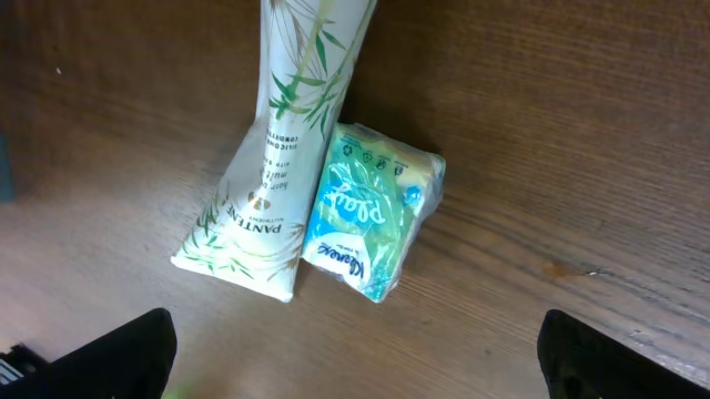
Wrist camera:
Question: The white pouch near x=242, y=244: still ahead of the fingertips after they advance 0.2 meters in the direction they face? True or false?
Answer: false

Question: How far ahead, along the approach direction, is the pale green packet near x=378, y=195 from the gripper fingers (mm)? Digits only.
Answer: 71

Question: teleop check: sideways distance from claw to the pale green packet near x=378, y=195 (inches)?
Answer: 0.4 right

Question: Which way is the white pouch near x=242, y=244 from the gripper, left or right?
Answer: left

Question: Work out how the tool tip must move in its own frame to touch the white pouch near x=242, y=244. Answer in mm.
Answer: 57 left, then 28 down, then 87 forward

